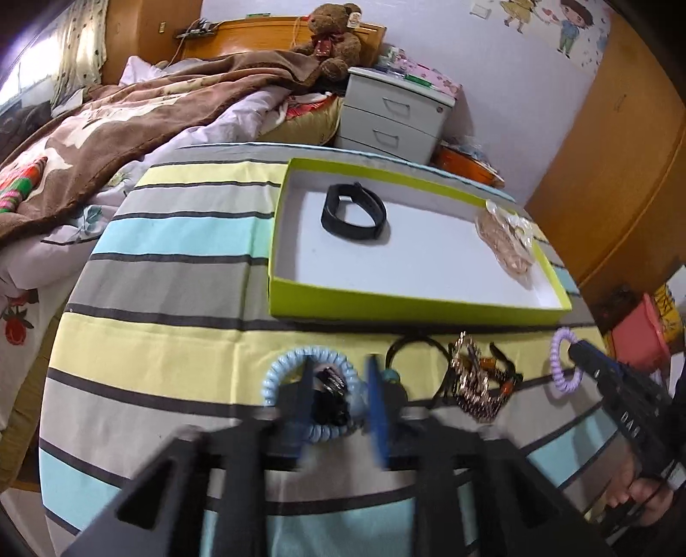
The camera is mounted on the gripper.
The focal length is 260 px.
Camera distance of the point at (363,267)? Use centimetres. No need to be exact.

19 cm.

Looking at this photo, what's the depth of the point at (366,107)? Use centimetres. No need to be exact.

Depth: 80 cm.

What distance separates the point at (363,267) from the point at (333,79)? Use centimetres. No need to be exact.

I'd say 103 cm.

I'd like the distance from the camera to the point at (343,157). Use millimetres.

About 305 mm from the camera.

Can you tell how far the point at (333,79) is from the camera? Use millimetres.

The camera is 789 mm from the point at (333,79).

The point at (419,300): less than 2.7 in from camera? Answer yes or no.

No

